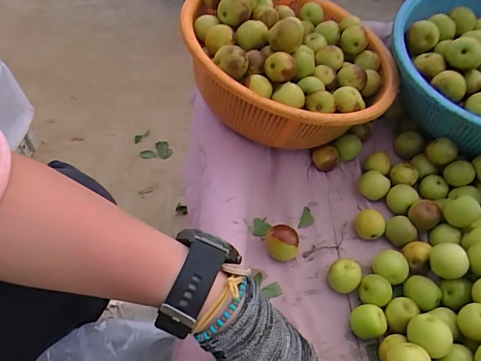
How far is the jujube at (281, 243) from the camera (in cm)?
41.4
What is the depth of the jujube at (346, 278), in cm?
39.1
